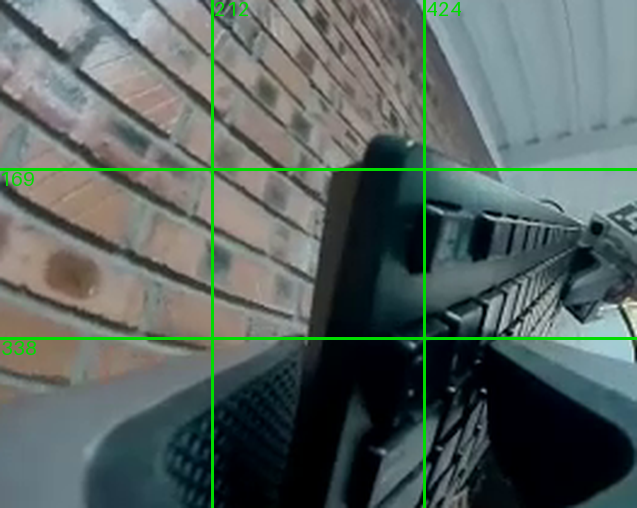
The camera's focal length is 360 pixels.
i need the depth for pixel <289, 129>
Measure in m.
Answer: The picture puts pixel <289, 129> at a depth of 0.52 metres.
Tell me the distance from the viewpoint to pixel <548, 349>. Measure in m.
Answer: From the lens, pixel <548, 349> is about 0.09 metres away.
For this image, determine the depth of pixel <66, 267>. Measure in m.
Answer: The distance between the lens and pixel <66, 267> is 0.29 metres.
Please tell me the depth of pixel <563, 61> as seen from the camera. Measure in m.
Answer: From the lens, pixel <563, 61> is about 1.63 metres away.
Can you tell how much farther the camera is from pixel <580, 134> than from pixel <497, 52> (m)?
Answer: Relative to pixel <497, 52>, pixel <580, 134> is further back by 0.48 metres.
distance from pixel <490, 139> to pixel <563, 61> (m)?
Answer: Pixel <490, 139> and pixel <563, 61> are 0.66 metres apart.
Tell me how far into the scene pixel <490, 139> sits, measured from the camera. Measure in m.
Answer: The camera sees pixel <490, 139> at a depth of 1.97 metres.
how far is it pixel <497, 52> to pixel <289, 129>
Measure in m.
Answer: Pixel <289, 129> lies at a distance from pixel <497, 52> of about 1.84 metres.
